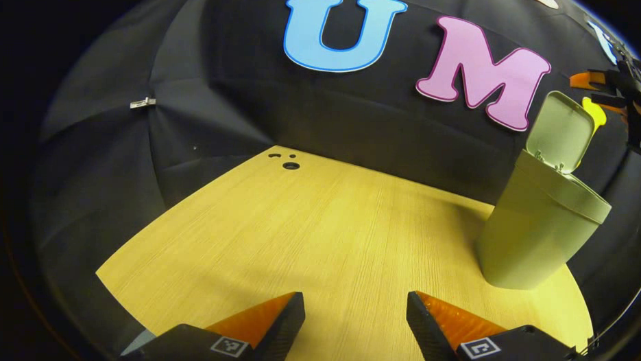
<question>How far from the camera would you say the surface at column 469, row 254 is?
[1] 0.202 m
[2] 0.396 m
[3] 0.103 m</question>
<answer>2</answer>
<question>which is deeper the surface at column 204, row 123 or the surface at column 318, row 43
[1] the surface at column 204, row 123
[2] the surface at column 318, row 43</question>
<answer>1</answer>
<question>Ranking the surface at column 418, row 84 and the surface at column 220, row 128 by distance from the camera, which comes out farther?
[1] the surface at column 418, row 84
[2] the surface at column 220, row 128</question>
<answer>2</answer>
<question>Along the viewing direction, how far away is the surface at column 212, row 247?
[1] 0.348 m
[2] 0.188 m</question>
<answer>1</answer>
